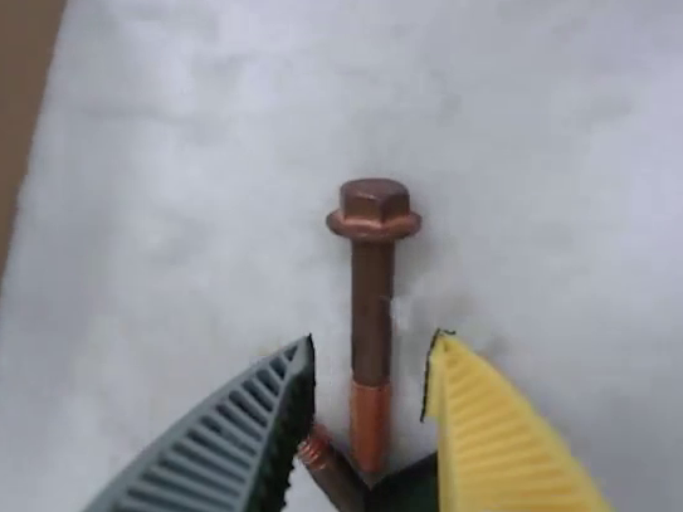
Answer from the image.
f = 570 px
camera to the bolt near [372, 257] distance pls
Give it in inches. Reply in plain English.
The range from the camera to the bolt near [372, 257] is 5.3 in.
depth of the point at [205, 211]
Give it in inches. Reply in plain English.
Along the camera's viewing axis, the point at [205, 211] is 5.8 in out.
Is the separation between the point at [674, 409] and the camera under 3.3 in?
No.
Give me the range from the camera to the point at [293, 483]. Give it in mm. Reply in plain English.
The range from the camera to the point at [293, 483] is 168 mm.
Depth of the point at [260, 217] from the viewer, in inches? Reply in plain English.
From where the picture was taken, the point at [260, 217] is about 5.8 in away.
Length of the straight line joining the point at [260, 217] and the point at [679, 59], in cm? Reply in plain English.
Between the point at [260, 217] and the point at [679, 59], the distance is 10.4 cm.
